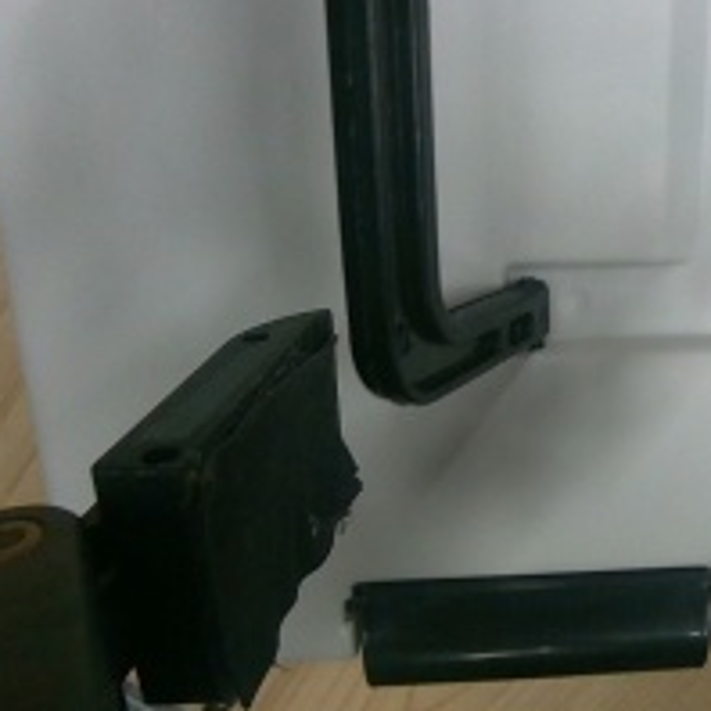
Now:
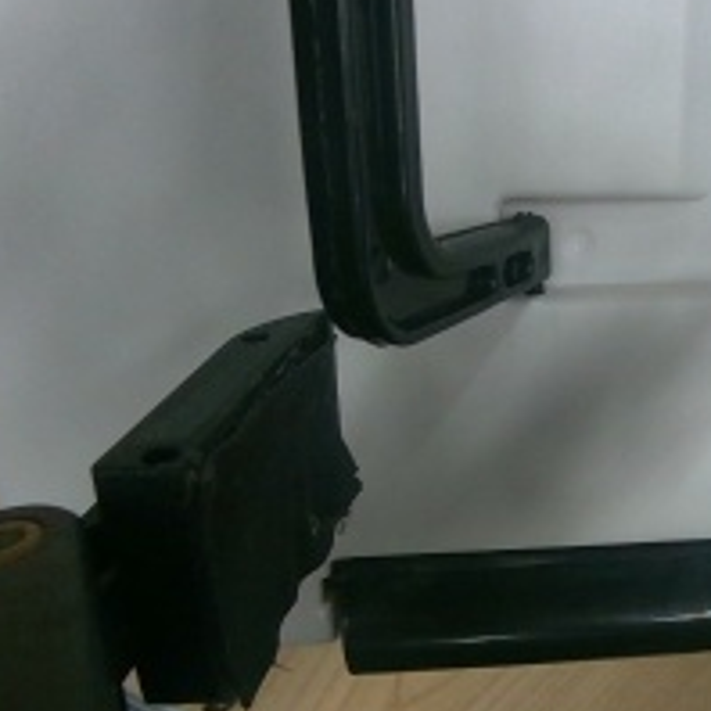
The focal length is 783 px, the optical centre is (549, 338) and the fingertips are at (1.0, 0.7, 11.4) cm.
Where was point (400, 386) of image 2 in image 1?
[418, 434]
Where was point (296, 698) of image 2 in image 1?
[316, 708]
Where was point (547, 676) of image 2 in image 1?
[548, 691]
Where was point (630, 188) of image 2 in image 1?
[619, 255]
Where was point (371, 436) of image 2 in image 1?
[391, 473]
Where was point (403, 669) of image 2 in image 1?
[417, 683]
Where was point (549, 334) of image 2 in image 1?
[548, 382]
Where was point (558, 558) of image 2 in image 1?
[557, 583]
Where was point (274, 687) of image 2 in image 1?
[296, 697]
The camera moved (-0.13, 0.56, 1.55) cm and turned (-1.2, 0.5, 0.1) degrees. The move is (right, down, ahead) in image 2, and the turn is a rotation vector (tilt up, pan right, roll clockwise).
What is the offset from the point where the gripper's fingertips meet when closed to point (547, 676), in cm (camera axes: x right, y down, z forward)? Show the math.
Same point in image 1: (548, 691)
Lens distortion: small
With the camera's turn undone = (548, 691) rotated by (1.2, -0.5, -0.1) degrees = (542, 671)
Shift in x = 542 - 547 = -5 px, too small to triangulate
Depth by eye ≈ 17.2 cm
Right of the camera = (x - centre x) × depth / focal length = (547 - 549) × 17.2 / 783 = 0.0 cm
Down from the camera = (y - centre y) × depth / focal length = (676 - 338) × 17.2 / 783 = 7.4 cm
Offset = (right, down, depth) - fingertips = (0.0, 7.4, 17.2) - (1.0, 0.7, 11.4) = (-1.0, 6.7, 5.8) cm
Between the fingers? no
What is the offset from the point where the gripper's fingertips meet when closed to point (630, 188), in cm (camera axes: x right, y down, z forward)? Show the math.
Same point in image 1: (619, 255)
Lens distortion: small
With the camera's turn undone = (619, 255) rotated by (1.2, -0.5, -0.1) degrees = (612, 238)
Shift in y = 238 - 188 = 50 px
Pixels from centre = 238 - 338 = -100 px
Depth = (focal length × move down - pixels from centre × move ahead) / shift = (783 × 0.56 - (-100) × 1.55) / 50 = (438.48 - (-155)) / 50 = 593.48 / 50 = 11.9 cm
Right of the camera = (x - centre x) × depth / focal length = (630 - 549) × 11.9 / 783 = 1.2 cm
Down from the camera = (y - centre y) × depth / focal length = (188 - 338) × 11.9 / 783 = -2.3 cm
Offset = (right, down, depth) - fingertips = (1.2, -2.3, 11.9) - (1.0, 0.7, 11.4) = (0.2, -3.0, 0.5) cm
Between the fingers? no
